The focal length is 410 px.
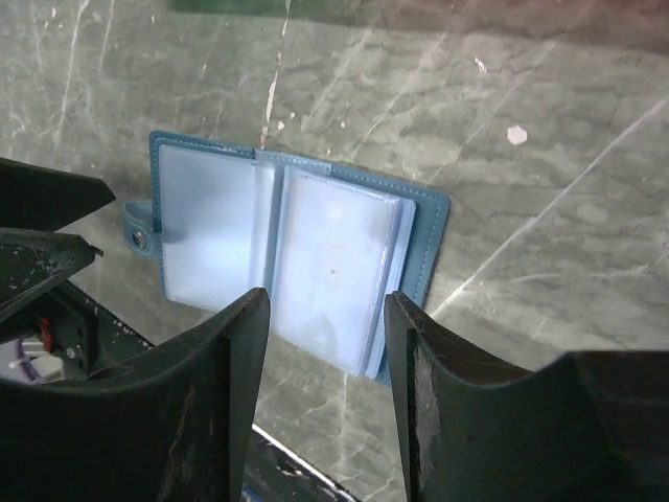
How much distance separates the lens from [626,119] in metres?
0.14

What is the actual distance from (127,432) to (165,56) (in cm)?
23.9

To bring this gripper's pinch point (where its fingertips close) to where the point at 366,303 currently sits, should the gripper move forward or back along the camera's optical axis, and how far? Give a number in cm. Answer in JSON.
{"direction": "forward", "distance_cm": 4.6}

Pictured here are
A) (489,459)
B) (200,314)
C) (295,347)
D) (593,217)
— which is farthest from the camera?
(200,314)

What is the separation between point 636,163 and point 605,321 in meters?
0.06

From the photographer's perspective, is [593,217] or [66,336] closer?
[593,217]

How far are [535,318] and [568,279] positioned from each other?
2.1 cm

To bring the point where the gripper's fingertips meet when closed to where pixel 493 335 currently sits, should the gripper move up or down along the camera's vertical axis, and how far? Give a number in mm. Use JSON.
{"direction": "down", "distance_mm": 21}

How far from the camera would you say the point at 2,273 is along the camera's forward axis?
6.98 inches

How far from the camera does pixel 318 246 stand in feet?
0.66

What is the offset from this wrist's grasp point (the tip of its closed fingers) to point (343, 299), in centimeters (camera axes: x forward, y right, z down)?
(5.2, 0.4, 0.8)

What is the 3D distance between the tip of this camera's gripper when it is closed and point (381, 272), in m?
0.04

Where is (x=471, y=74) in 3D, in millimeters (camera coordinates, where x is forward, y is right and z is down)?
(158, 50, -67)

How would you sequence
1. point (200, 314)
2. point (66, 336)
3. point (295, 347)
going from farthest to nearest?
point (66, 336)
point (200, 314)
point (295, 347)

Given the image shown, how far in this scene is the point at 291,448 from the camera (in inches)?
10.50

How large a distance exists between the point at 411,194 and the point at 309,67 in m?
0.08

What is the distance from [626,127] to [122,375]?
0.537ft

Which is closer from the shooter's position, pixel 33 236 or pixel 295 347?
pixel 33 236

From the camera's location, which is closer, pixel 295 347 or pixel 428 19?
pixel 428 19

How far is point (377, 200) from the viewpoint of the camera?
179 millimetres

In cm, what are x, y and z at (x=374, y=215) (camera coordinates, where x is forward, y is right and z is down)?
(18.2, 1.4, -1.4)

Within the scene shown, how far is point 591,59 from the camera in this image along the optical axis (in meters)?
0.14

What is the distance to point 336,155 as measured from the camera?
19.6 centimetres

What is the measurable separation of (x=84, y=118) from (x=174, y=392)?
0.30 meters

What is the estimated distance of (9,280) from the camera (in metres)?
0.18

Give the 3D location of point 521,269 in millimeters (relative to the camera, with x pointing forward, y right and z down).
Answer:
(167, 73, 9)

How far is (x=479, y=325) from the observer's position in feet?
0.60
